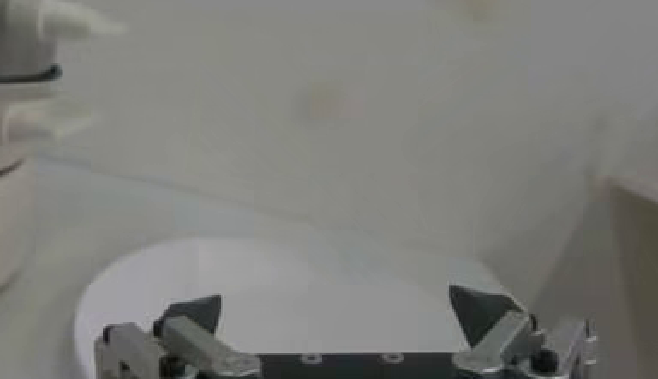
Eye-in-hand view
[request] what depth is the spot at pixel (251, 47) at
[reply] About 66.2 centimeters
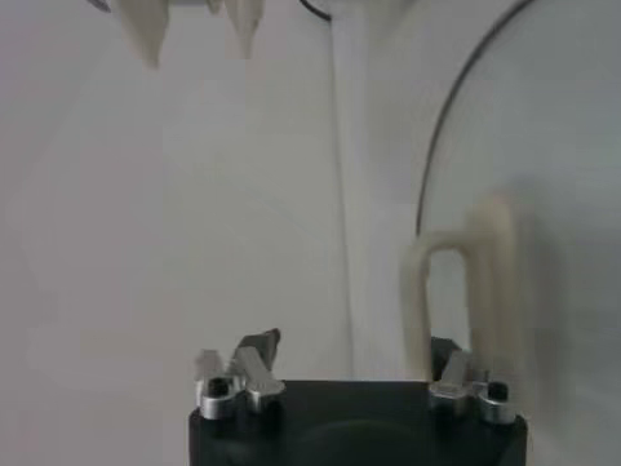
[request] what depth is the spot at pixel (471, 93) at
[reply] About 24.7 centimeters
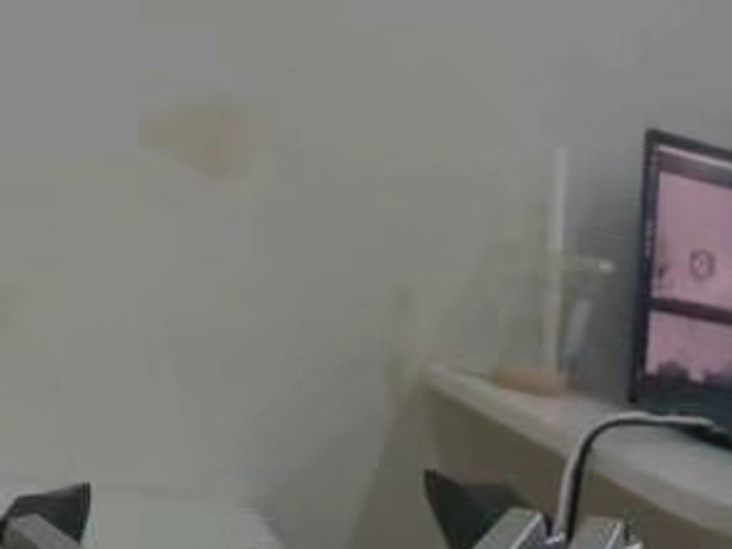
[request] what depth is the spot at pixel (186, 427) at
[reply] About 72.4 centimeters
